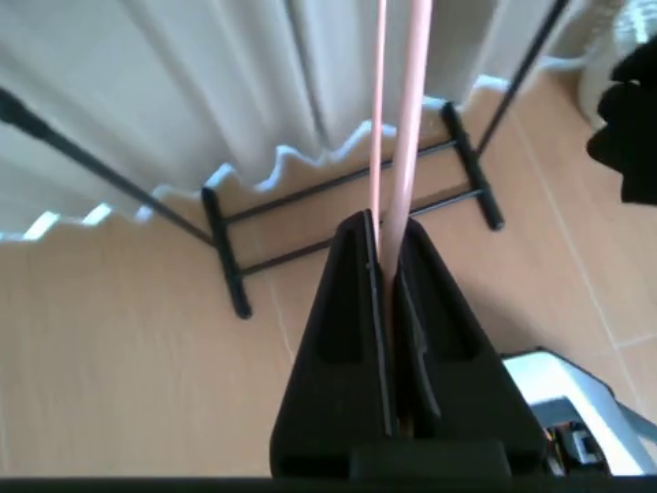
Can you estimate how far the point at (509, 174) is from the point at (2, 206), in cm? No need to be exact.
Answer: 139 cm
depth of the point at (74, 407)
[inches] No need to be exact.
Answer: 50 in
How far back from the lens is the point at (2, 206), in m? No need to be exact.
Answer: 1.21 m
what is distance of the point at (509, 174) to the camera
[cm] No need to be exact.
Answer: 129 cm
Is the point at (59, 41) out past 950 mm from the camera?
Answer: no
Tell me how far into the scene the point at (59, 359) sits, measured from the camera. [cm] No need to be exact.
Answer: 130 cm
